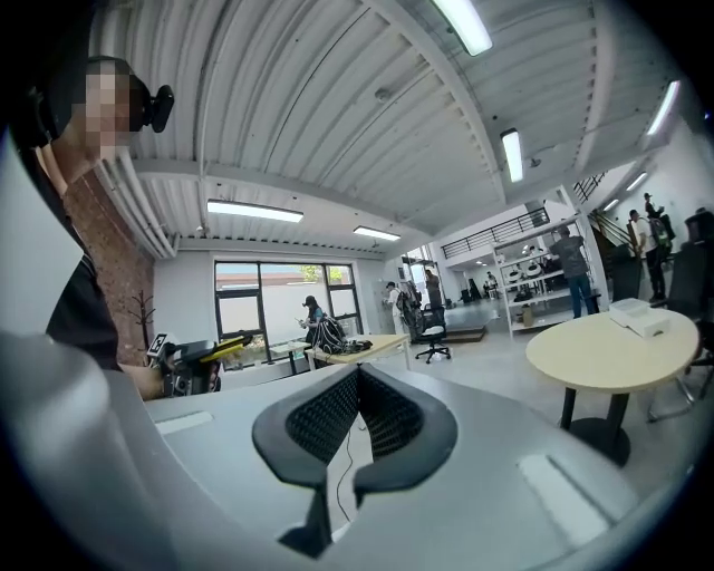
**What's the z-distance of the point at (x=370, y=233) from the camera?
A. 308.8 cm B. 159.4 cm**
A. 308.8 cm

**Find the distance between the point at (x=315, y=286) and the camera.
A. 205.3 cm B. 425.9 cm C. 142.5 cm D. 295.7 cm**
B. 425.9 cm

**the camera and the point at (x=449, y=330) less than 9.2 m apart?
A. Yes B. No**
A. Yes

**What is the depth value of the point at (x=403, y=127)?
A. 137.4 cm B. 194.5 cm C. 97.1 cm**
A. 137.4 cm

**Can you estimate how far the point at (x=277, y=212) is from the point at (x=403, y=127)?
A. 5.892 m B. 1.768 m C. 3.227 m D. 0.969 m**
B. 1.768 m

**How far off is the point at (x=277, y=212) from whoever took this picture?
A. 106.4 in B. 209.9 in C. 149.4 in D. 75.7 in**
D. 75.7 in

